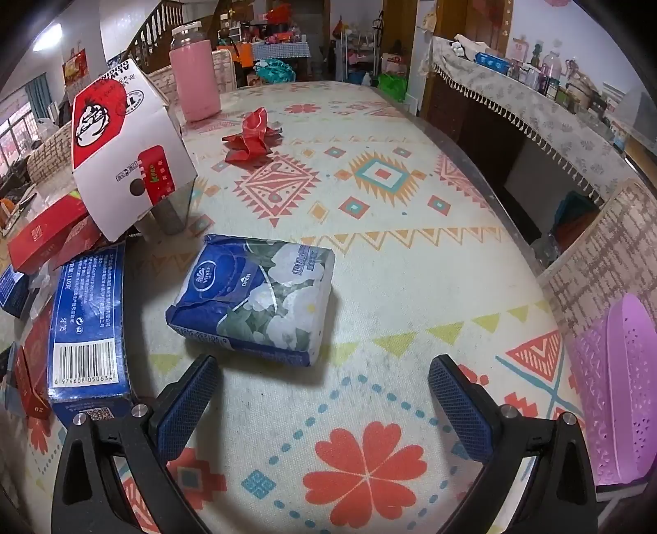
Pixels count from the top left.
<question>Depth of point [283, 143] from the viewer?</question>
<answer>23.9 cm</answer>
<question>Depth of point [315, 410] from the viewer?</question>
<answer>10.3 cm</answer>
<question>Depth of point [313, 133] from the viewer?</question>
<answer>25.4 cm</answer>
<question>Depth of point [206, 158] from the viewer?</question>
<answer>23.1 cm</answer>
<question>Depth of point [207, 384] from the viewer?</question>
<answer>9.6 cm</answer>
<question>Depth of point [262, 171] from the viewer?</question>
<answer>20.7 cm</answer>
